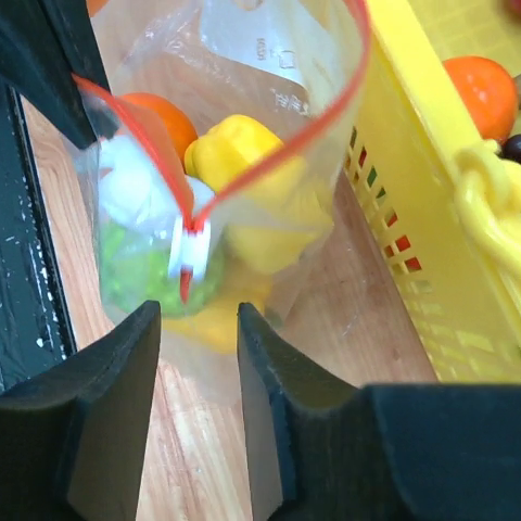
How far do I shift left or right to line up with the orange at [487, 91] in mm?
201 mm right to line up with the orange at [487, 91].
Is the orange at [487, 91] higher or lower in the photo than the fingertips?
In the photo, the orange at [487, 91] appears higher than the fingertips.
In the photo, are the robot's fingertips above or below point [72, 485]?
The robot's fingertips appear above point [72, 485] in the photo.
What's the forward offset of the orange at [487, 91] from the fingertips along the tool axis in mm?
Around 203 mm forward.
